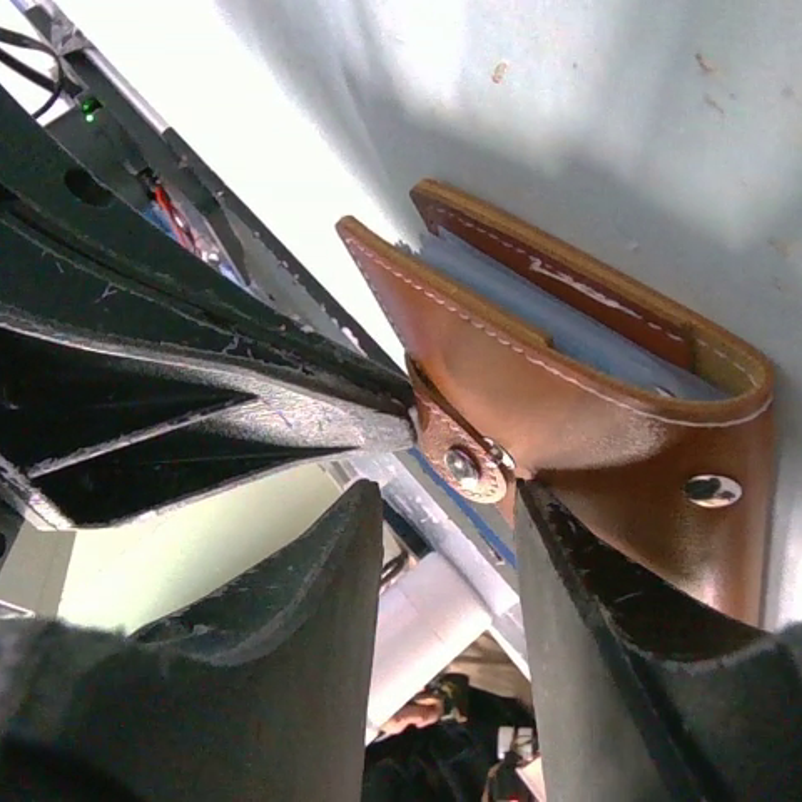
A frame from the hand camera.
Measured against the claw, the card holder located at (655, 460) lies right.
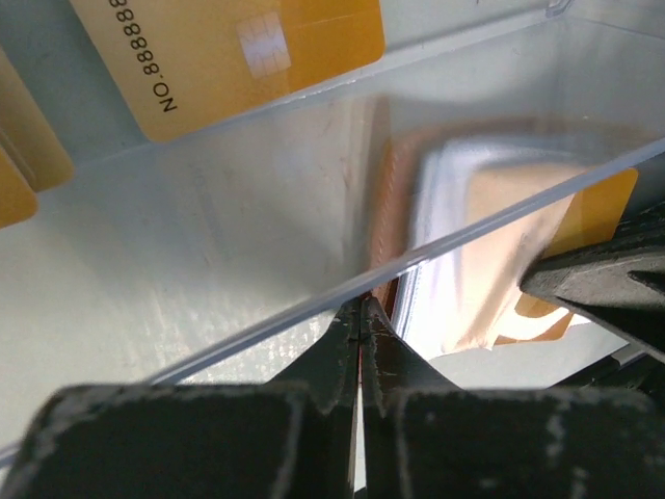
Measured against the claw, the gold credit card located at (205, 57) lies left.
